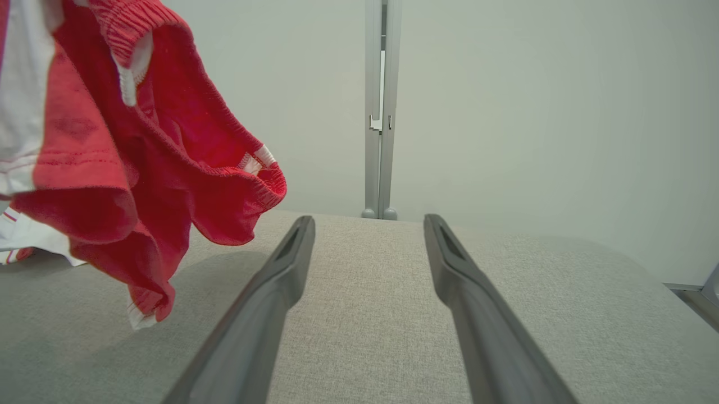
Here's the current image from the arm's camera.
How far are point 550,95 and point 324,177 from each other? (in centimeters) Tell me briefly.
Close to 55.6 centimeters.

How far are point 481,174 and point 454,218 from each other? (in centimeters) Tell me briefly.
Close to 13.3 centimeters.

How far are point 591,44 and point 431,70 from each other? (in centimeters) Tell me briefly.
Close to 31.7 centimeters.

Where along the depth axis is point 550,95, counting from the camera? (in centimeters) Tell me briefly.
58.7 centimeters or so.

